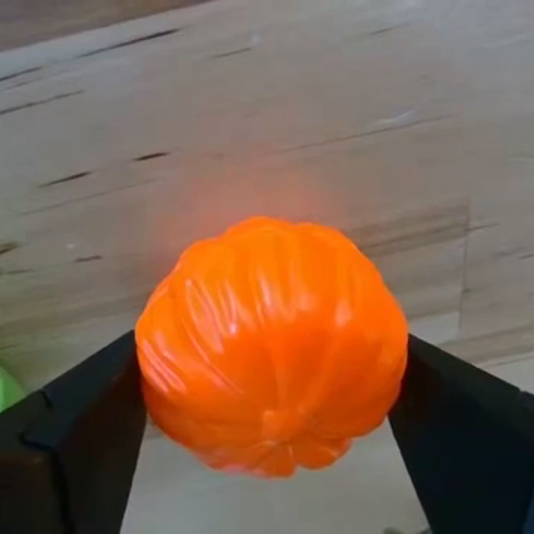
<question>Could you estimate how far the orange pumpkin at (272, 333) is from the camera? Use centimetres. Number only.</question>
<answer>7.7</answer>
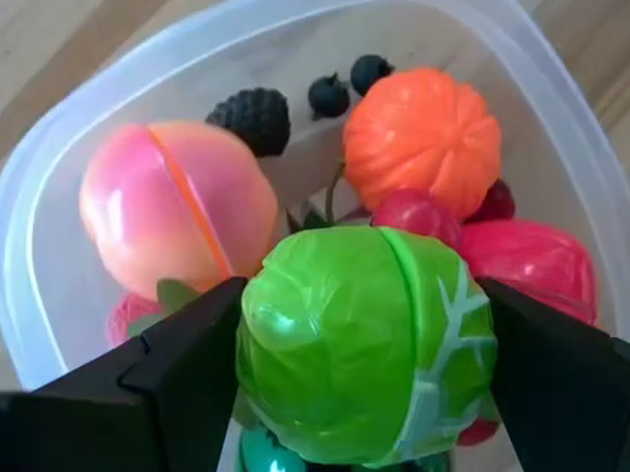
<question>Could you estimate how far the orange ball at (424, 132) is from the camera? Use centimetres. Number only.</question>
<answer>13.0</answer>
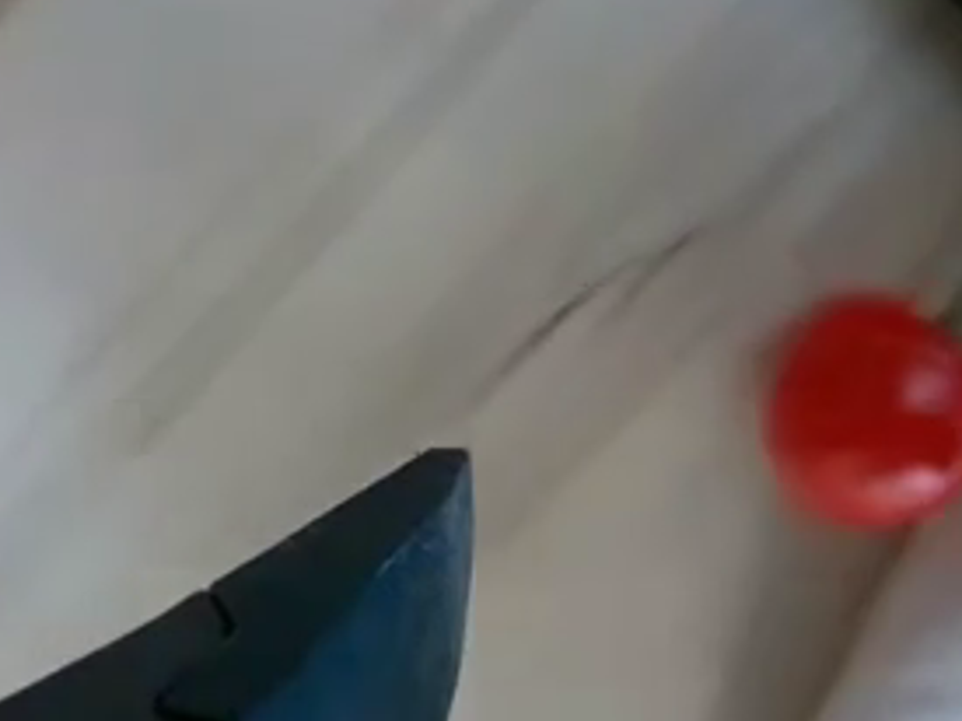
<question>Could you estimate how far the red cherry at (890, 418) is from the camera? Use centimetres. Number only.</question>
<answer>12.5</answer>
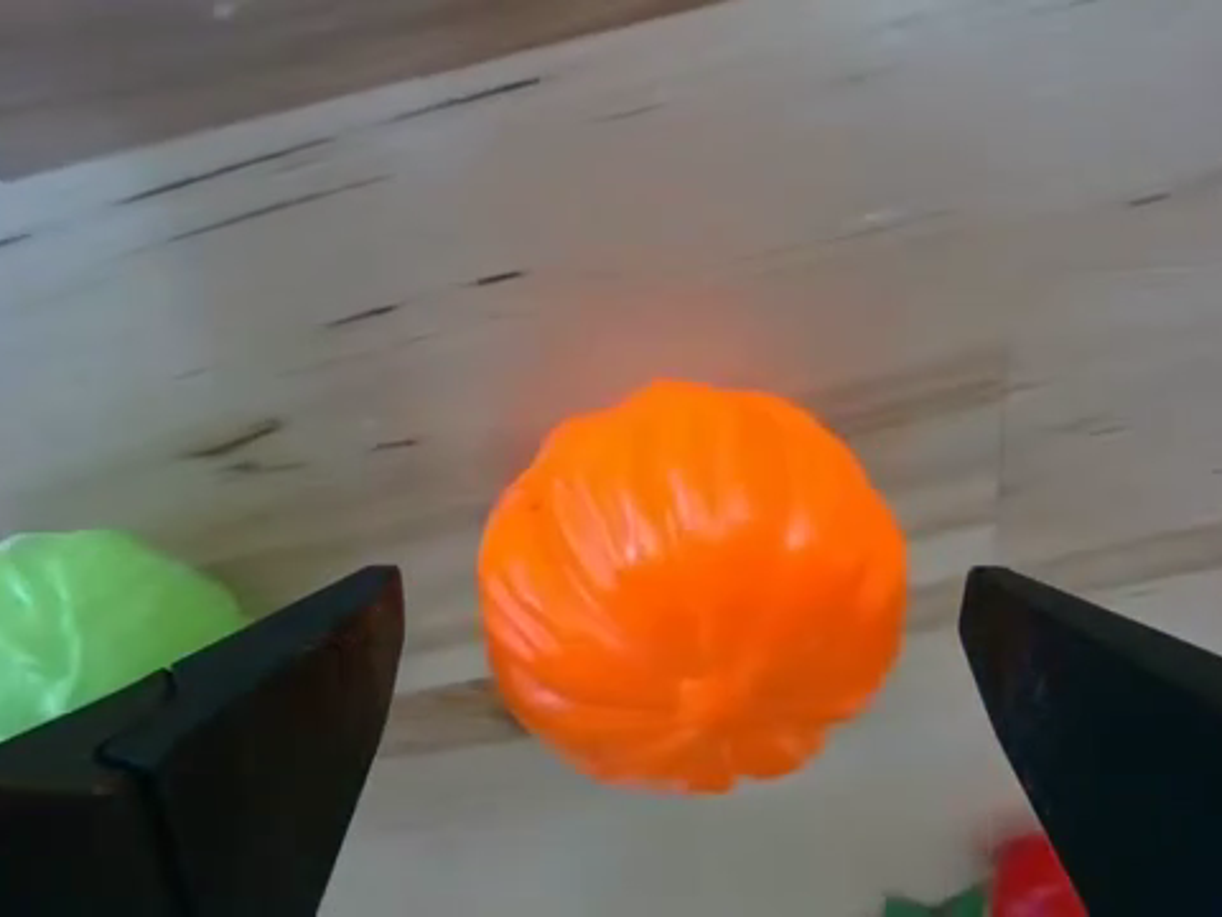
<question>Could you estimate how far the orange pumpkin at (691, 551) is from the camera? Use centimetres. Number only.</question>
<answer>8.3</answer>
